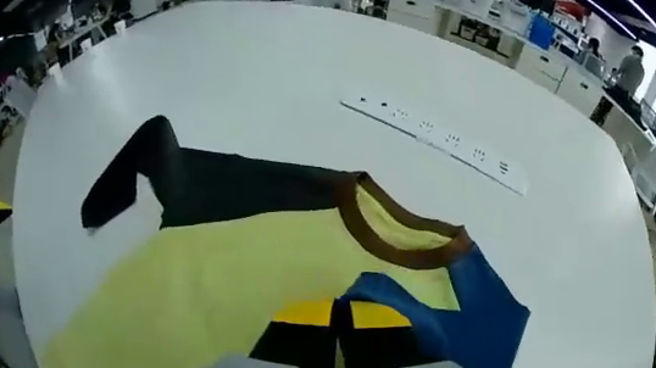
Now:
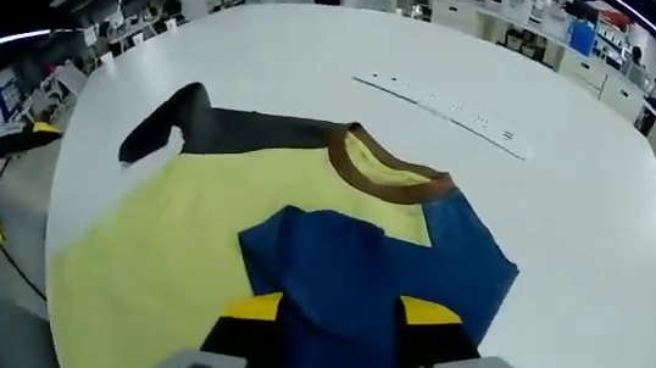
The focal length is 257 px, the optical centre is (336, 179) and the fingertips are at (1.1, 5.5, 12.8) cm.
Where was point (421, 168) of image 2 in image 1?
[436, 224]
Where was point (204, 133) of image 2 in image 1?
[183, 193]
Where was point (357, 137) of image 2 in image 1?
[367, 190]
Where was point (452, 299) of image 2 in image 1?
[483, 354]
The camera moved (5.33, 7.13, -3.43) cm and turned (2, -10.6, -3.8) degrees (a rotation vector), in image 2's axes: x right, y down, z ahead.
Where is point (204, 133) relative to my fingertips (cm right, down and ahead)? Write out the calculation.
In image 1: (183, 193)
Lens distortion: too large to triangulate
Depth: about 29.2 cm
Right of the camera: about -16.8 cm
Down from the camera: about -5.8 cm
From the fingertips = (right, down, depth) - fingertips = (-16.8, -5.8, 29.2) - (1.1, 5.5, 12.8) = (-17.9, -11.3, 16.4) cm
Between the fingers? no
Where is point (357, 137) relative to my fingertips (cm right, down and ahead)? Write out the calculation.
In image 1: (367, 190)
Lens distortion: small
Corrected for the turn = (367, 190) rotated by (-2, 10.6, 3.8) degrees = (416, 203)
Shift in y = 203 - 137 = 66 px
Pixels from centre = 203 - 179 = 24 px
Depth = (focal length * move down - pixels from centre * move ahead) / shift = (257 * 7.13 - 24 * (-3.43)) / 66 = (1832.41 - (-82.32)) / 66 = 1914.73 / 66 = 29.0 cm
Right of the camera = (x - centre x) * depth / focal length = (357 - 336) * 29.0 / 257 = 2.4 cm
Down from the camera = (y - centre y) * depth / focal length = (137 - 179) * 29.0 / 257 = -4.7 cm
From the fingertips = (right, down, depth) - fingertips = (2.4, -4.7, 29.0) - (1.1, 5.5, 12.8) = (1.3, -10.2, 16.2) cm
Between the fingers? no
